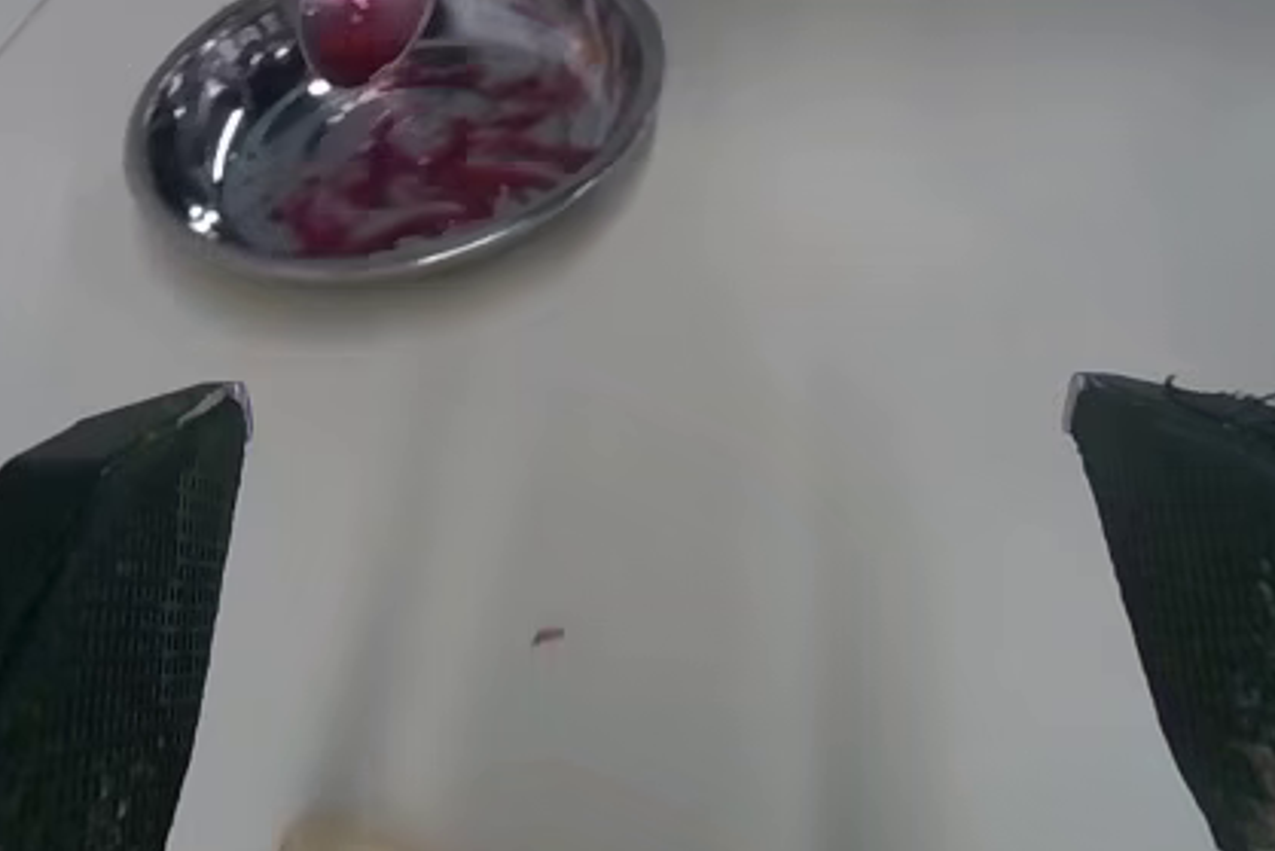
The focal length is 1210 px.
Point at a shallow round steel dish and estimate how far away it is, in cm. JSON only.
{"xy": [419, 172], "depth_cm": 32.0}
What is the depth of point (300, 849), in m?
0.197
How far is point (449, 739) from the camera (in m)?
0.214
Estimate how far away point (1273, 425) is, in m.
0.079
